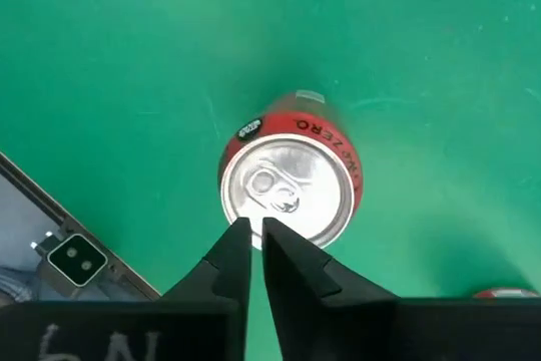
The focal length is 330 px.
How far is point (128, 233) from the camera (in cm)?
32.0
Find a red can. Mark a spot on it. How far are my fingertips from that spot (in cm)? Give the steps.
Where the fingertips would meet: pixel (261, 233), depth: about 10.9 cm
Red can: pixel (288, 193), depth: about 13.6 cm
Forward = object depth - fingertip depth = 13.6 - 10.9 = 2.7 cm
Right of the fingertips: about 1.4 cm
Down from the fingertips: about -1.2 cm
Straight-line distance = sqrt(forward^2 + right^2 + down^2) = sqrt(2.7^2 + 1.4^2 + (-1.2)^2) = 3.3 cm
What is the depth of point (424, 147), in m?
0.227
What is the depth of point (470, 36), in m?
0.199
